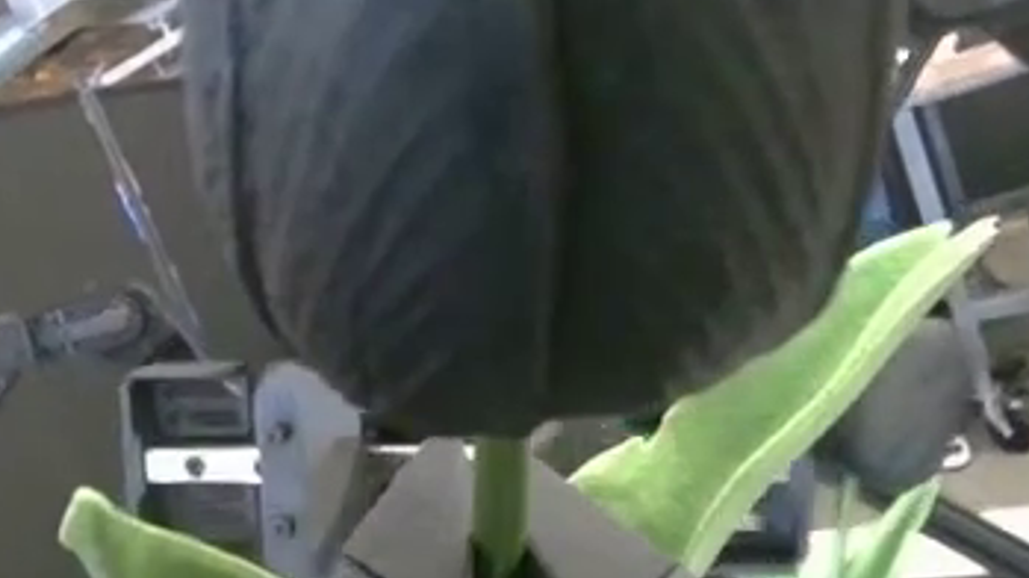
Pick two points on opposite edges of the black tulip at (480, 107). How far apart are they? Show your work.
Physical size ≈ 5.2 cm
Edge pixels: (187, 107), (888, 107)
Apparent size = 888 − 187 = 701 px
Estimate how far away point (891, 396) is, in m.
0.23
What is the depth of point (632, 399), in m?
0.07
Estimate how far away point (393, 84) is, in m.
0.06
